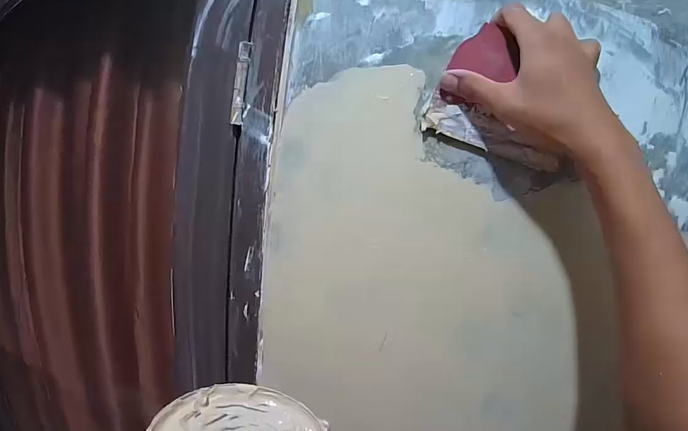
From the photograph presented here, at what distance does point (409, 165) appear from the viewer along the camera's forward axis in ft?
1.055

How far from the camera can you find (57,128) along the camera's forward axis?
2.190 feet

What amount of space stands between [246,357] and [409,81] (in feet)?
1.038

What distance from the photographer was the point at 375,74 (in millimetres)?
316

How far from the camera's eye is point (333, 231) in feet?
1.119

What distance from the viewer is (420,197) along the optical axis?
324mm

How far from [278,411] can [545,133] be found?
0.969 feet

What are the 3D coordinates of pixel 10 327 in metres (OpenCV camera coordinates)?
(-0.942, 0.313, 0.737)

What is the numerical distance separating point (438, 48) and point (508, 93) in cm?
8.4

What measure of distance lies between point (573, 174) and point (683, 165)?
0.461 feet

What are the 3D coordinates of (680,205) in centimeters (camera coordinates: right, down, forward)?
(33.7, -1.2, 27.1)

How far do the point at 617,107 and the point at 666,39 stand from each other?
11.2 centimetres

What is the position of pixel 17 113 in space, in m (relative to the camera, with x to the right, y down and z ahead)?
(-0.799, -0.258, 0.660)

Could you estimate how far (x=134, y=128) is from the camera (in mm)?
651

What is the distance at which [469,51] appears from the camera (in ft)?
0.914

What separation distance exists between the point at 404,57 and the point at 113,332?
30.57 inches

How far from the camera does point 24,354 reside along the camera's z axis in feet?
2.462

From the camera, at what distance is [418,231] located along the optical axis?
12.94 inches
